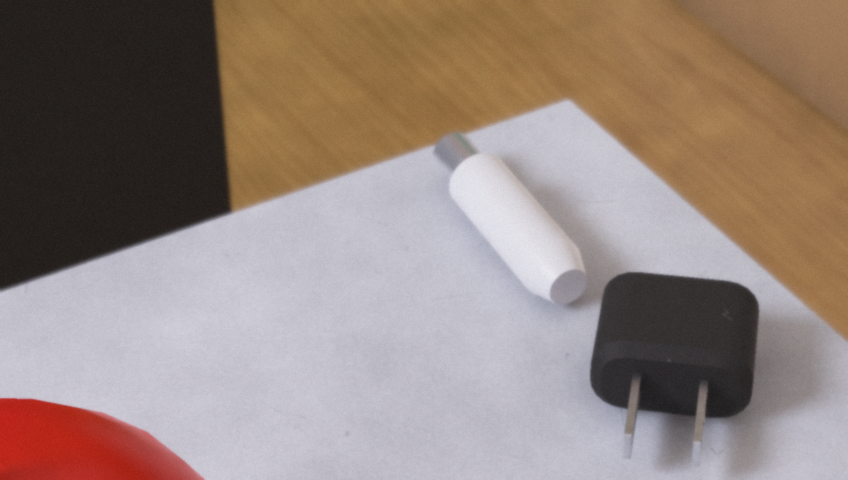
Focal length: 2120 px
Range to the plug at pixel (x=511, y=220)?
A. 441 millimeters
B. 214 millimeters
A. 441 millimeters
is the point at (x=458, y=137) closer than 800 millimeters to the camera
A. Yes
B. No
A. Yes
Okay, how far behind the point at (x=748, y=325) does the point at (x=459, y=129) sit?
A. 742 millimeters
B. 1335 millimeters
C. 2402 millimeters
B. 1335 millimeters
